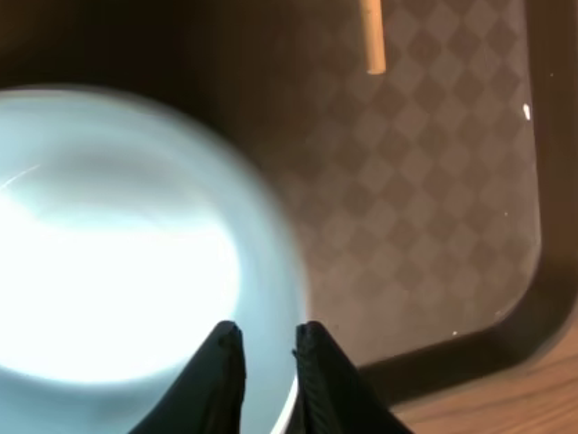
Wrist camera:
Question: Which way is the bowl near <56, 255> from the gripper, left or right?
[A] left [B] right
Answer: [A]

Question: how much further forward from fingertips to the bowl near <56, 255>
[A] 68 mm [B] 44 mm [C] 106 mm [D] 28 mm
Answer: [B]

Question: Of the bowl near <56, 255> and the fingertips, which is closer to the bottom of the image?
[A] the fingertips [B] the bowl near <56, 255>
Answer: [A]

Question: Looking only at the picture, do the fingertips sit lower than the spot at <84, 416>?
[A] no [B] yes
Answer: [A]

